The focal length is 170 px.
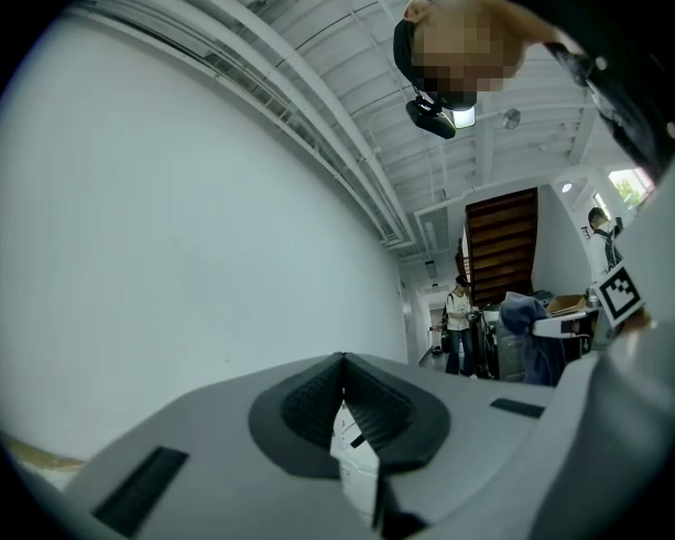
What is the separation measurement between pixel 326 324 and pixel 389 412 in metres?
1.044

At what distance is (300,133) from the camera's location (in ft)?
3.688

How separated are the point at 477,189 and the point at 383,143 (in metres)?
1.275

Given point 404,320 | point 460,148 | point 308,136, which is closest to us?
point 308,136

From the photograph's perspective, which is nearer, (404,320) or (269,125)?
(269,125)

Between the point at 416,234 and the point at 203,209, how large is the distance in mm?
2818

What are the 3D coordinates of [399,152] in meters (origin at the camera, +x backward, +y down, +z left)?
(-1.484, -1.242, -0.647)

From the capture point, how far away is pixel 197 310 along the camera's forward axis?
19.01 inches

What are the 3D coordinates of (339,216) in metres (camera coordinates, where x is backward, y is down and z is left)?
(-1.595, -0.528, -0.021)

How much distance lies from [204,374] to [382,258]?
2395 millimetres

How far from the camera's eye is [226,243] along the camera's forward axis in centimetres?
63.5

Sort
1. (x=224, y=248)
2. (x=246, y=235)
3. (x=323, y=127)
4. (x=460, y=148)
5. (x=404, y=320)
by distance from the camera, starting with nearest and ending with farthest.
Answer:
(x=224, y=248) → (x=246, y=235) → (x=323, y=127) → (x=460, y=148) → (x=404, y=320)

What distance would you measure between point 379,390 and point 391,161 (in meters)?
2.054

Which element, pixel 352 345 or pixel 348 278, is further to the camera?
pixel 348 278

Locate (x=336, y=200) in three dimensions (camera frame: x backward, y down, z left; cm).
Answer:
(-162.5, -71.6, 1.2)

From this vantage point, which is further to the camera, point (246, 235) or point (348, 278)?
point (348, 278)

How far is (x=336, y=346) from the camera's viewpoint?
3.551 feet

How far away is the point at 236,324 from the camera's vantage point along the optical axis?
59.3cm

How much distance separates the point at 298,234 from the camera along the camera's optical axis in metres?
1.047

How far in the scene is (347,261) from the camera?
1505 millimetres

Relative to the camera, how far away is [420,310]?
3.378 metres

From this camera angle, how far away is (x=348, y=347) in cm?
119.5

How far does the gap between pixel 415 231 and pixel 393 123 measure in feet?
5.676
